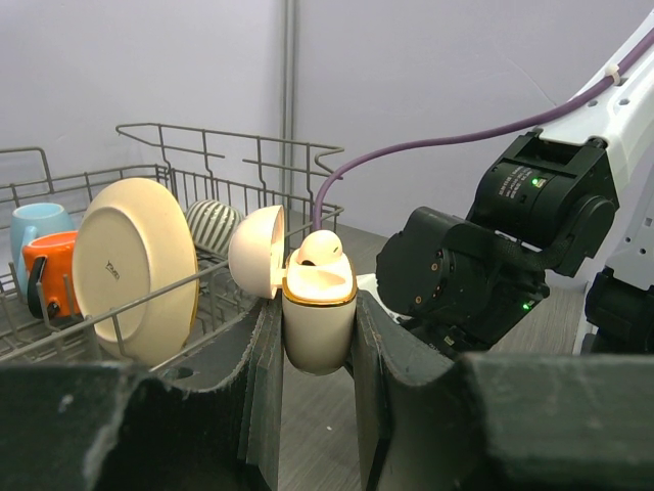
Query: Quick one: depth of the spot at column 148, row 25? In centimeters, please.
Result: 68.7 cm.
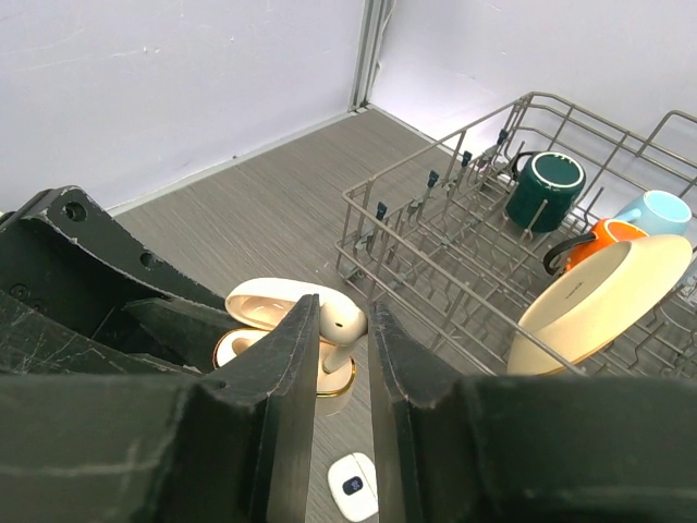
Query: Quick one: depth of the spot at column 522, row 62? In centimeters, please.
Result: 67.4 cm.
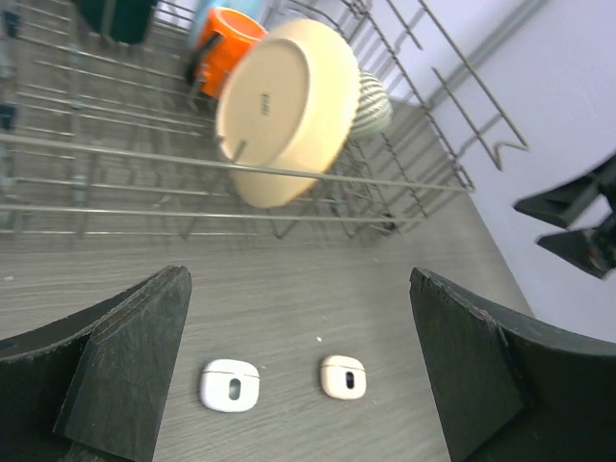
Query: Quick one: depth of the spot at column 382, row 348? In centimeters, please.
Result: 48.1 cm.
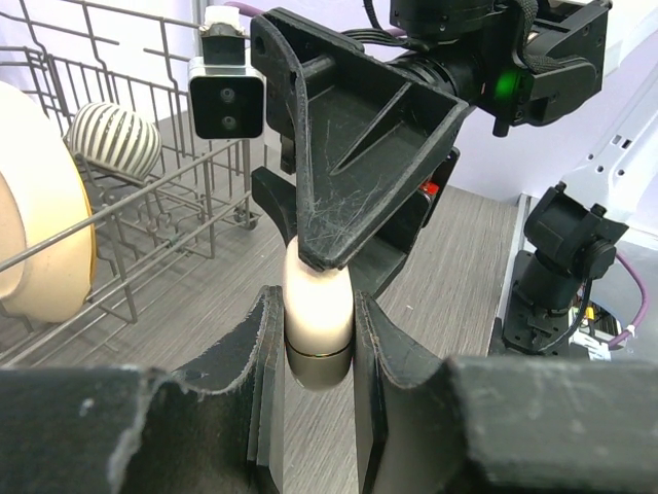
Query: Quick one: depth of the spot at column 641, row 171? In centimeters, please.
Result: 38.1 cm.
